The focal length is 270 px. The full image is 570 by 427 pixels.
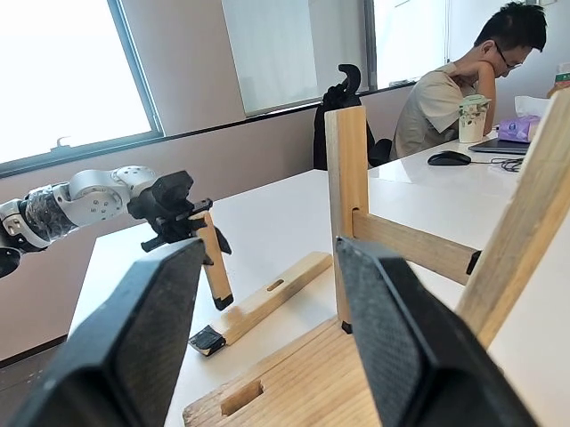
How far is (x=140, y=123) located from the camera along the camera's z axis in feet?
4.36

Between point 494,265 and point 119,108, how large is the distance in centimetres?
154.6

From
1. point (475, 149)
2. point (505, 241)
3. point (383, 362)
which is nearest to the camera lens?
point (383, 362)

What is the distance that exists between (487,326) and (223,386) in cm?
21.2

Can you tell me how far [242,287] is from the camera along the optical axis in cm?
41.3

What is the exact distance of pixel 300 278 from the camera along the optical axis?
1.247 feet

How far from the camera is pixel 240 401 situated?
0.23 m

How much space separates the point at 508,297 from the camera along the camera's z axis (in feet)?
0.51

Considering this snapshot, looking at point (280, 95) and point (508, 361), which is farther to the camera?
point (280, 95)

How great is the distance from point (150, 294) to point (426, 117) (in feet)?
3.96

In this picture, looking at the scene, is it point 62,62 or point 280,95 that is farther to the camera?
point 280,95

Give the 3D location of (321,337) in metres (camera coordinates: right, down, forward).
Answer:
(0.042, 0.108, 0.269)

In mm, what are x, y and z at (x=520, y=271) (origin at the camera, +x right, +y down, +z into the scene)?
(129, 23, 145)

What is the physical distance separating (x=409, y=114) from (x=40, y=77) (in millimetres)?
1541

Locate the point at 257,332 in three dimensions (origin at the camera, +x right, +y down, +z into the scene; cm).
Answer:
(-2.7, 12.4, 32.4)

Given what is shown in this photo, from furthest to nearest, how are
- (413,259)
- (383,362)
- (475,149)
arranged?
(475,149) → (413,259) → (383,362)

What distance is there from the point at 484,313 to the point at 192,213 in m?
0.30

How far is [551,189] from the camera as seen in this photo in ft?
0.40

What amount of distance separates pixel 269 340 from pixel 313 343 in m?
0.07

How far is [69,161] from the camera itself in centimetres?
116.4

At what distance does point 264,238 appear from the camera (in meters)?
0.55

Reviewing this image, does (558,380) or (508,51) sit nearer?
(558,380)

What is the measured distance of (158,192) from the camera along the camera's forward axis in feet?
1.06
